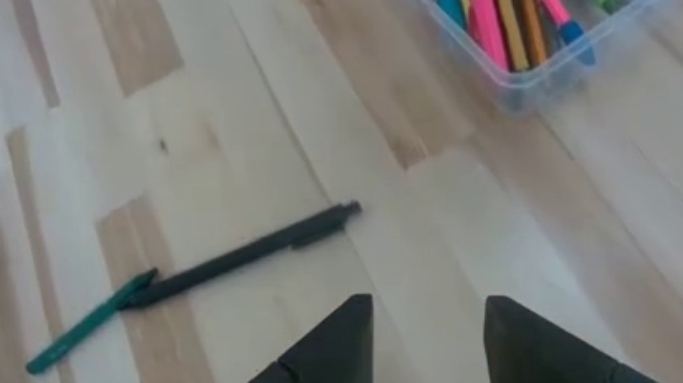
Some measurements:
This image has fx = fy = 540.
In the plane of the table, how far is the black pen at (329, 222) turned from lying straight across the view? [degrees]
About 19°.
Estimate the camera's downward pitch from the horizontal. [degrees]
About 62°.
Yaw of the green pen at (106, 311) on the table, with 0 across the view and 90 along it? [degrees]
About 37°.
